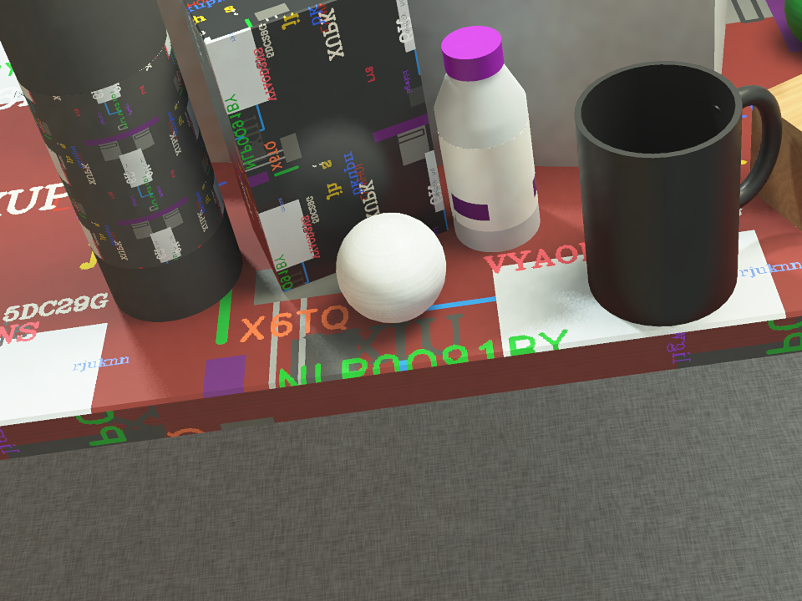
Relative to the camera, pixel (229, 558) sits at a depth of 161.1 centimeters.
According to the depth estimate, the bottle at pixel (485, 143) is 63.5 centimeters from the camera.
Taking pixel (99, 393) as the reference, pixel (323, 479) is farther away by 102.5 centimeters.
